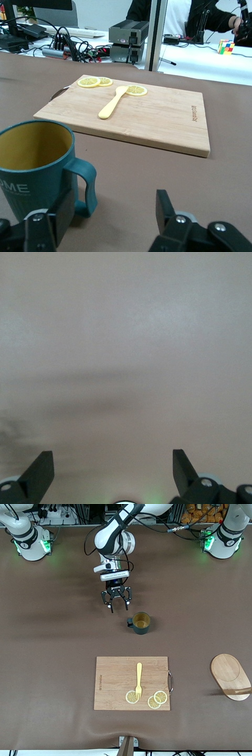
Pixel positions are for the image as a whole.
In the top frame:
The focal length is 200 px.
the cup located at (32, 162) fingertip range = 0.15 metres
